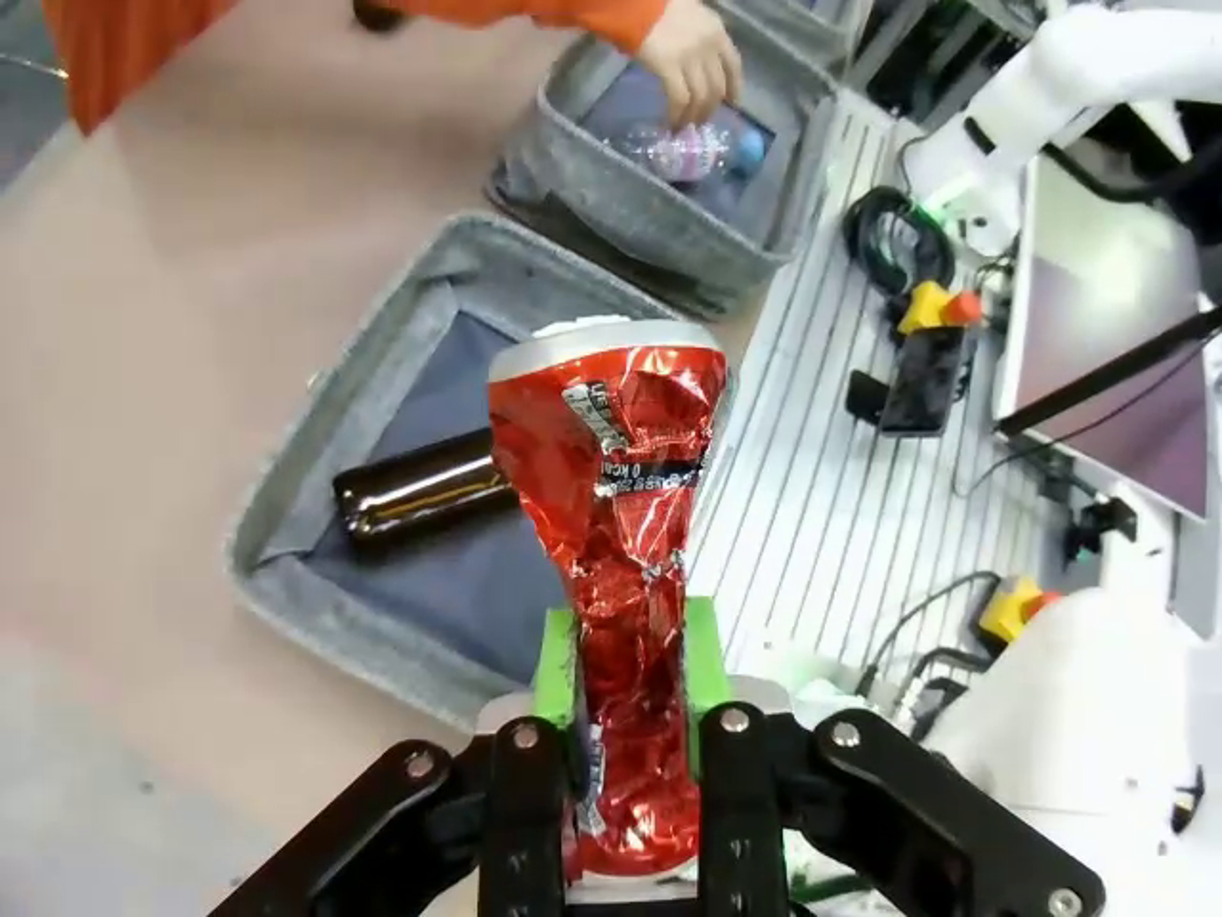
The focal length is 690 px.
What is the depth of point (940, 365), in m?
0.663
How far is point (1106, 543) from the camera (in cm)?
68.8
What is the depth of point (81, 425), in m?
0.376
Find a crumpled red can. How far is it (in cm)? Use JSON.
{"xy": [615, 461], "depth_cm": 13.0}
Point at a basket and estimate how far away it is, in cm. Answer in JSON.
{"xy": [327, 480], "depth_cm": 41.3}
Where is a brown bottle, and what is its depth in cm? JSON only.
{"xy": [422, 488], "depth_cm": 39.1}
